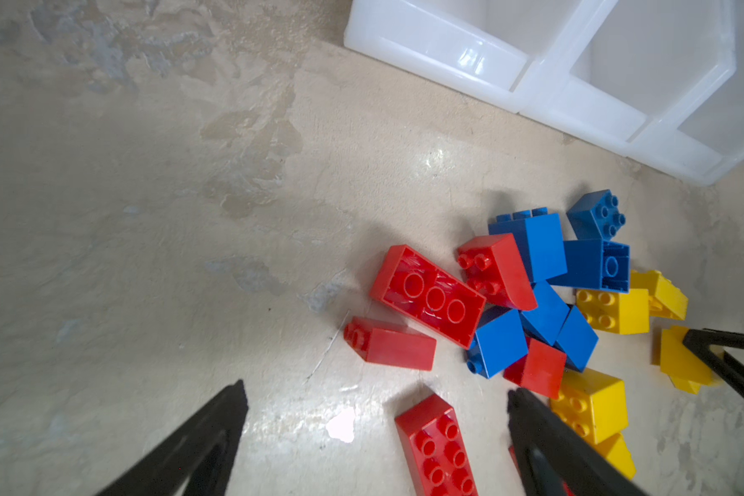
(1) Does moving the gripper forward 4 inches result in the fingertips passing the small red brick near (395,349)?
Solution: yep
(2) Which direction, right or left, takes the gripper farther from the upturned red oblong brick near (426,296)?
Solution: left
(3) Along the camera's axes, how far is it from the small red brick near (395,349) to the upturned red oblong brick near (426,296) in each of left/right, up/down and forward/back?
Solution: 0.7 inches to the right, 0.8 inches up and 0.8 inches forward
